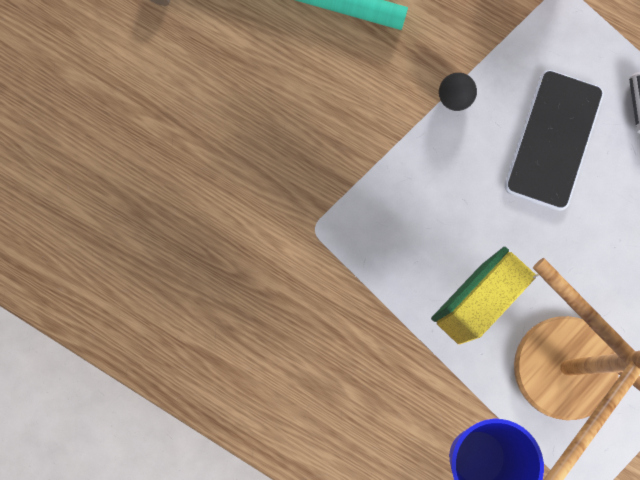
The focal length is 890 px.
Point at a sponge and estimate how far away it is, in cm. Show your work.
Pixel: (484, 297)
Edges: (466, 280), (501, 314)
Apparent size = sqrt((501 - 466)^2 + (314 - 280)^2) = 49 px
Real size ≈ 4.0 cm
Distance from the camera = focal length * real size / apparent size = 890 * 4.0 / 49 = 72.7 cm
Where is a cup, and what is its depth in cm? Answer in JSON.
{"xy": [496, 453], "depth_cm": 72.4}
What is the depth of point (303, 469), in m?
0.89
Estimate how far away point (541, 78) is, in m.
0.95
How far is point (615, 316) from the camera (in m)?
0.91
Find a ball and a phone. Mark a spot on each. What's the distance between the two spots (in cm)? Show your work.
Ball: at (457, 91), depth ≈ 91.1 cm
Phone: at (554, 140), depth ≈ 93.4 cm
Offset across the image ≈ 11.5 cm
Depth offset = 93.4 - 91.1 = 2.3 cm
Total distance = sqrt(offset across the image^2 + depth offset^2) = sqrt(11.5^2 + 2.3^2) = 11.7 cm
